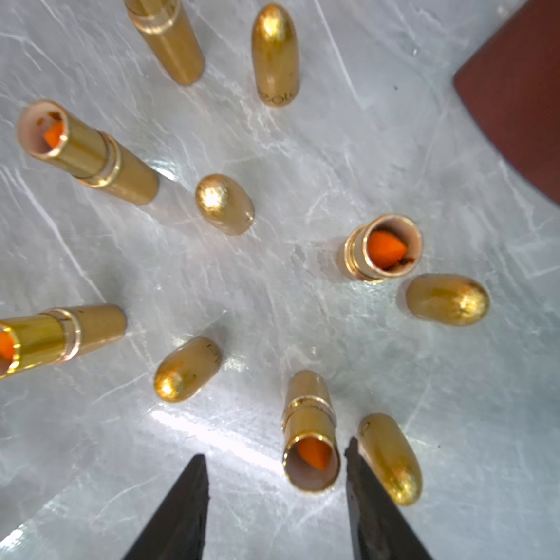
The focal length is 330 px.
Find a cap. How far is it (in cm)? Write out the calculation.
Pixel: (389, 457)
Endpoints: (365, 417), (417, 500)
Span in pixels = sqrt((417 - 365)^2 + (500 - 417)^2) = 98 px
True span: about 3.6 cm
Depth = focal length * true span / span in pixels = 330 * 3.6 / 98 = 12.1 cm
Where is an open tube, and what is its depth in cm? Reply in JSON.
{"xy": [311, 429], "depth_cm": 9.4}
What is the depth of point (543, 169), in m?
0.132
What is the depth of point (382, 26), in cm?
14.5
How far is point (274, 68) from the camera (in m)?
0.124
